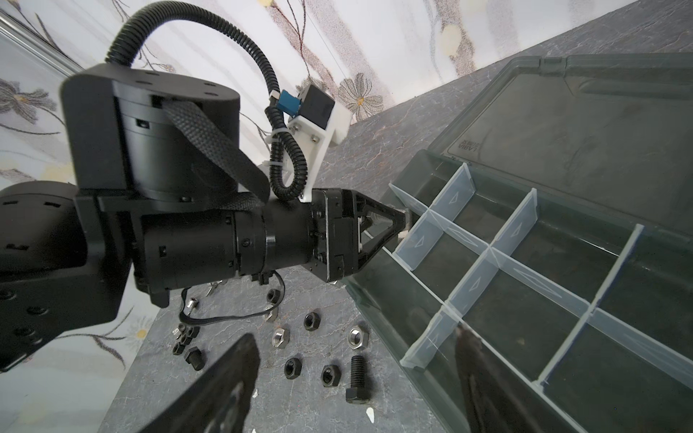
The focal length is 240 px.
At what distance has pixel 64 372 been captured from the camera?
0.55m

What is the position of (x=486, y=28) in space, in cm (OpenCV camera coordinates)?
(21.2, -27.3, 39.8)

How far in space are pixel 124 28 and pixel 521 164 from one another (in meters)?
0.36

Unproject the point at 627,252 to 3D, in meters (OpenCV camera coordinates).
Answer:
(0.177, 0.027, 0.159)

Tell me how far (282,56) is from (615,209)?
1.859ft

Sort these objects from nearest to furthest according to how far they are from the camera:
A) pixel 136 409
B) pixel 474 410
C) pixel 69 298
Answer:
pixel 474 410, pixel 69 298, pixel 136 409

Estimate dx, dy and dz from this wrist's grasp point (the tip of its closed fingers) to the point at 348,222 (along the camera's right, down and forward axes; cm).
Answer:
(-0.4, -4.0, 9.6)

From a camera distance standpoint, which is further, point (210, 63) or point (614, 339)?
point (210, 63)

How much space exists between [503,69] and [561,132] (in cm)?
15.4

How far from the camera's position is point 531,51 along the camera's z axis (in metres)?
0.38

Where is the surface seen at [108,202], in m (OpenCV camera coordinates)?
(-0.125, -0.003, 0.124)

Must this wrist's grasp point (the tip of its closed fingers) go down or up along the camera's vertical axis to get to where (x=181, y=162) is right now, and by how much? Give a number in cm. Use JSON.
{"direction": "up", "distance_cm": 7.2}

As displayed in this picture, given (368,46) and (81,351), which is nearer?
(368,46)

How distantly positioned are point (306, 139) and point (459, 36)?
0.37 meters

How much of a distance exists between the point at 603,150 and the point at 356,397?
1.135 feet

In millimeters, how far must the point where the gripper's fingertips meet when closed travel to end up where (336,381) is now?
239

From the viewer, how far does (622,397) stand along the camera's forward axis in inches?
6.47

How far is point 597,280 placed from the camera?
201 millimetres

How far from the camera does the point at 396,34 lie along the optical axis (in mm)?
433

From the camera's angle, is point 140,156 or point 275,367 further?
point 275,367

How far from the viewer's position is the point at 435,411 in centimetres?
18.4

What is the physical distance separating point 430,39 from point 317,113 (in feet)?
1.13

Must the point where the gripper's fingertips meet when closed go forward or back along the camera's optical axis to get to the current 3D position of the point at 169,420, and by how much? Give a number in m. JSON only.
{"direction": "back", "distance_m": 0.038}

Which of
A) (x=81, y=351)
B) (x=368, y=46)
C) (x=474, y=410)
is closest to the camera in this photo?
(x=474, y=410)

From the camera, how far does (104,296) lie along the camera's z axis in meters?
0.13

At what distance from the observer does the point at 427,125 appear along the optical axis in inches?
16.55

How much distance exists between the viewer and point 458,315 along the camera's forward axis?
9.28 inches
